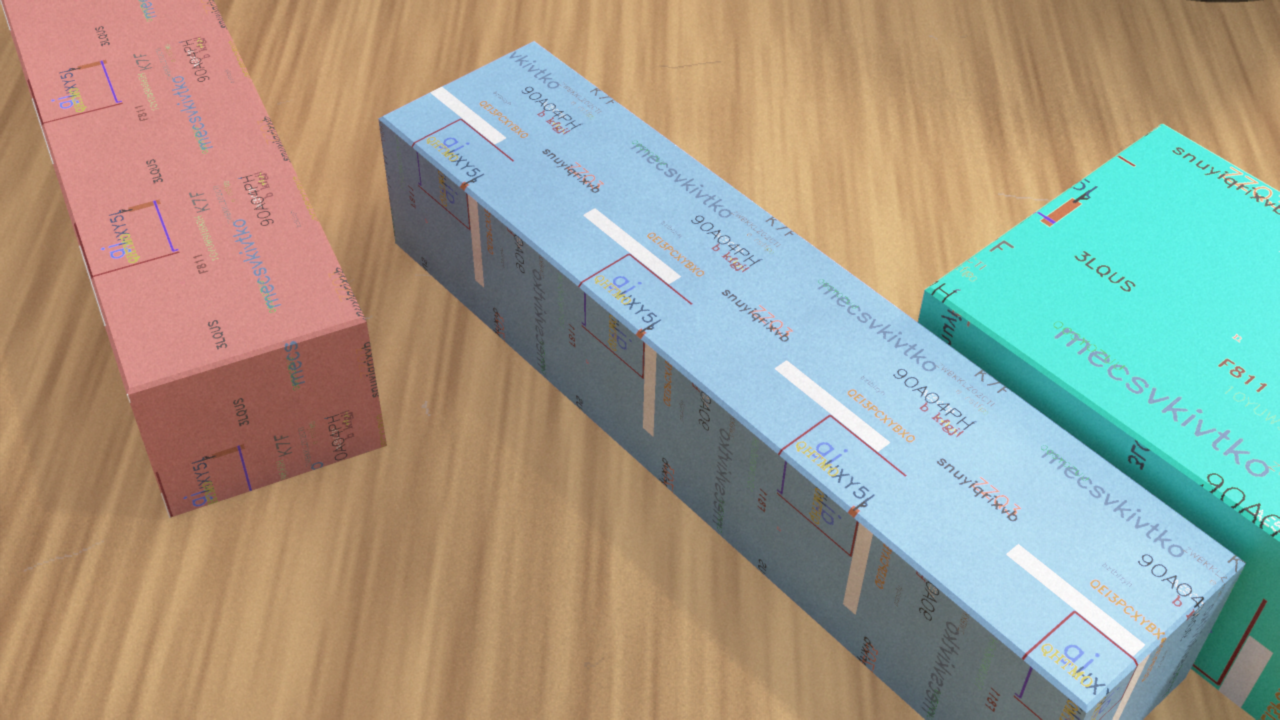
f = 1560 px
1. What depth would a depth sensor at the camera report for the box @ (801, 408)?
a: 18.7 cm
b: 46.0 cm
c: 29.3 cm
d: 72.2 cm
c
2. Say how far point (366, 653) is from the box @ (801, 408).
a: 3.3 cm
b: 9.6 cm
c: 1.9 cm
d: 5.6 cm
b
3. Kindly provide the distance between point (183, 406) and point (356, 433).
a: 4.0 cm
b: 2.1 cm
a
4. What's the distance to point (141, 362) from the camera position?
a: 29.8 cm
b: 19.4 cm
a
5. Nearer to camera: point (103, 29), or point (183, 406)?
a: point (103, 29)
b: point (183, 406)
b
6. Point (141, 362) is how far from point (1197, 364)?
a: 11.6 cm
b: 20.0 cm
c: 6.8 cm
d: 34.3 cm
b
